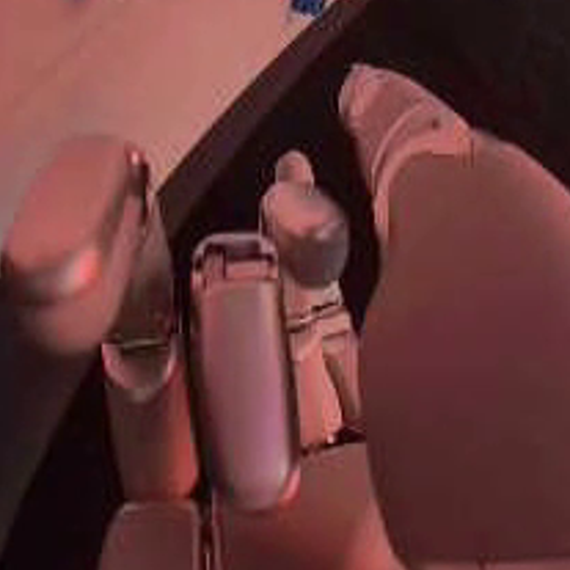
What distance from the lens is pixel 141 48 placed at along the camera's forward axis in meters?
0.147

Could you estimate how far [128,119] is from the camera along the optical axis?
0.164 metres

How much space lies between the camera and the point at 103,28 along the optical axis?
0.401ft

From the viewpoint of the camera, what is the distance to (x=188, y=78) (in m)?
0.190

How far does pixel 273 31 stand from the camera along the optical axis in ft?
0.796

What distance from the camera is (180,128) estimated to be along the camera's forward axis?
0.209m

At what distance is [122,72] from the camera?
144mm

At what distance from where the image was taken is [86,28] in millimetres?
115

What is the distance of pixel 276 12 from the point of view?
0.760 ft

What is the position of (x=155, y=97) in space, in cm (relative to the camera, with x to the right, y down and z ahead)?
(-6.8, -7.1, 17.4)
